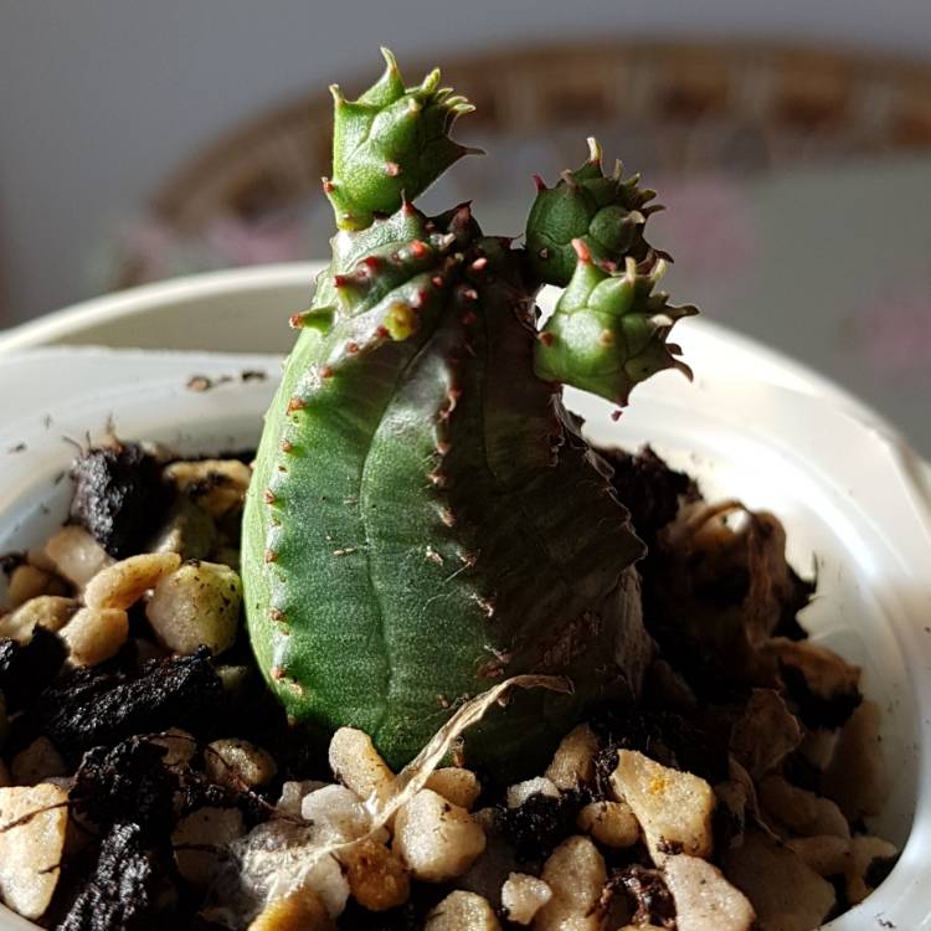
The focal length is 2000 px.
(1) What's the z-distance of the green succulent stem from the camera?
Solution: 16.6 centimetres
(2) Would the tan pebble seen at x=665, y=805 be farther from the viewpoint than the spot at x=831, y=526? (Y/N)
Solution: N
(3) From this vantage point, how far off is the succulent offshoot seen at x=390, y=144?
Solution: 16.7 centimetres
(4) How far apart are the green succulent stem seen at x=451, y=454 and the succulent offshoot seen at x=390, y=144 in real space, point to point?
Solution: 2.6 centimetres
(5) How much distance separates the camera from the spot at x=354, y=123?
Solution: 16.9 centimetres
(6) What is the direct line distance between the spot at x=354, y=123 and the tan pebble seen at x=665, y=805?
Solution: 6.6 centimetres
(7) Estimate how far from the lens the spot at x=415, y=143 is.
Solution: 16.7 centimetres
